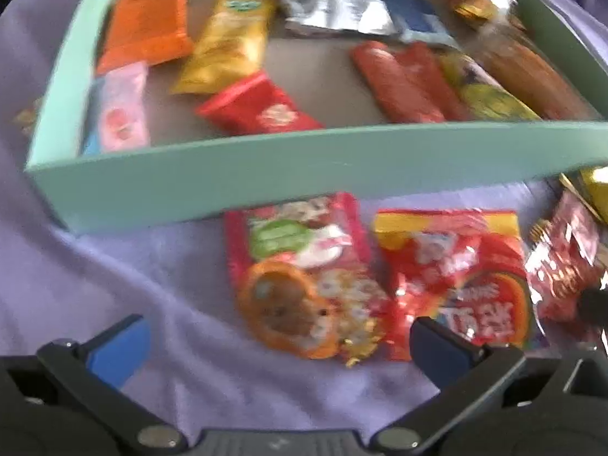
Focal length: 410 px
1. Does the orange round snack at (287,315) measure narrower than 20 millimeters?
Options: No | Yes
No
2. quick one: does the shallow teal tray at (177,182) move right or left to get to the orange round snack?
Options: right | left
right
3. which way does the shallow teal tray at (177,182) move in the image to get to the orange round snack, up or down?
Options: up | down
down
